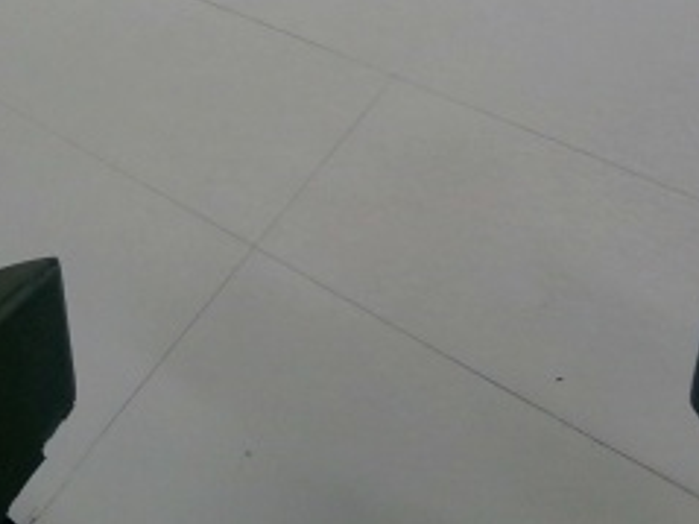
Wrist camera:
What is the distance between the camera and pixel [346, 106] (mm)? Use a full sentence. From where the picture was taken, pixel [346, 106] is about 250 millimetres away.
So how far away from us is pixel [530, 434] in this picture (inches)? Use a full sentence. From the lens, pixel [530, 434] is about 7.3 inches away.
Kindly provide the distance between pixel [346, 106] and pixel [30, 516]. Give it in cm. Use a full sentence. The actual distance between pixel [346, 106] and pixel [30, 516] is close to 17.7 centimetres.
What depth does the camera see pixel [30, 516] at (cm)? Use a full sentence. Looking through the camera, pixel [30, 516] is about 18.1 centimetres away.
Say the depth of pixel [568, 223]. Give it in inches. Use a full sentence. From the viewpoint of this photo, pixel [568, 223] is 8.6 inches away.
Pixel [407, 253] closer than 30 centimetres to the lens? Yes
